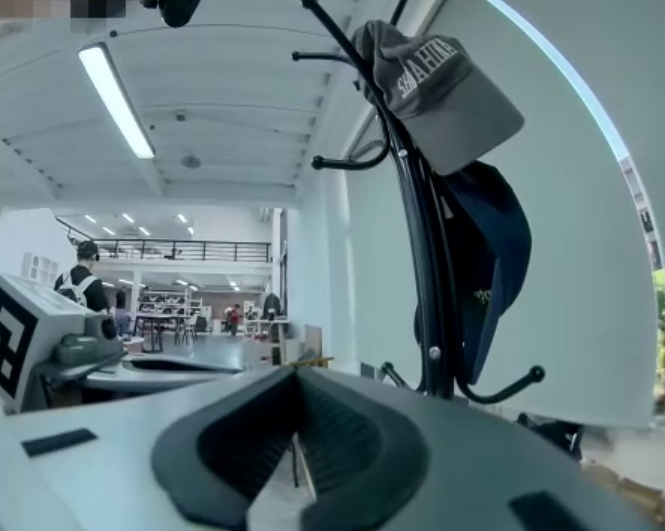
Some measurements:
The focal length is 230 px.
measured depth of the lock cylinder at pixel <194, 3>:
not in the image
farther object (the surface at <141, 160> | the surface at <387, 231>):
the surface at <141, 160>
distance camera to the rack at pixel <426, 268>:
25 cm
